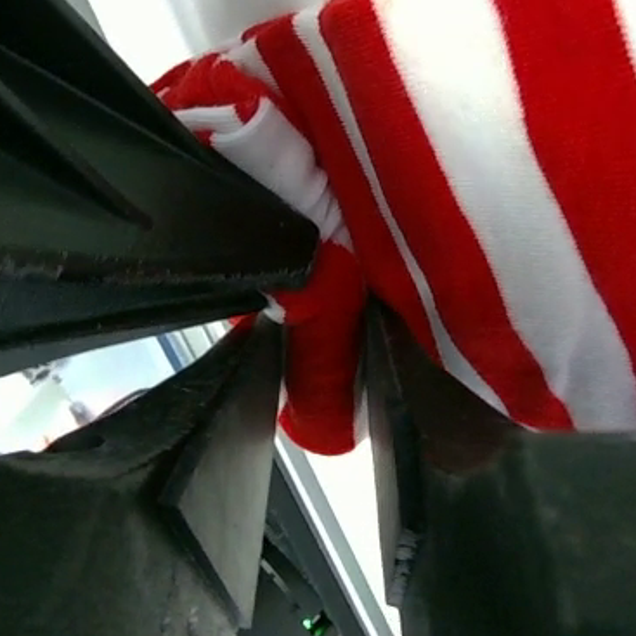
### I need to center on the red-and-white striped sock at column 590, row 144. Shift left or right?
Right.

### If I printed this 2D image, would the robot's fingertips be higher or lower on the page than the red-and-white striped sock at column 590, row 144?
Lower.

